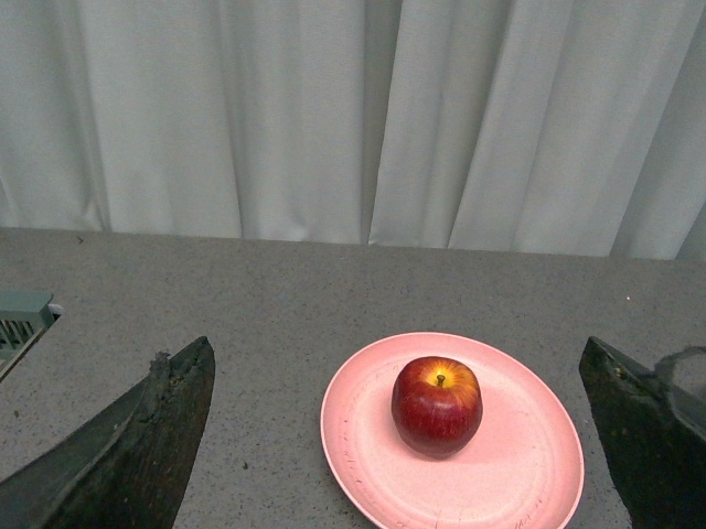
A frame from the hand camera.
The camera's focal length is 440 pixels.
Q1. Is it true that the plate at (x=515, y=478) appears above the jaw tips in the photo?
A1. No

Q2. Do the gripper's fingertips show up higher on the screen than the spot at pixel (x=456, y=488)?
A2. Yes

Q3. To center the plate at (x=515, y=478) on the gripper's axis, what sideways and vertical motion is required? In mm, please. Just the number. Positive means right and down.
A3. +129, +272

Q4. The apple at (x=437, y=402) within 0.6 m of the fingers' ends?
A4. Yes

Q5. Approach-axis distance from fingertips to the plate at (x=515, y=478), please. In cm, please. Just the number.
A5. 15.4

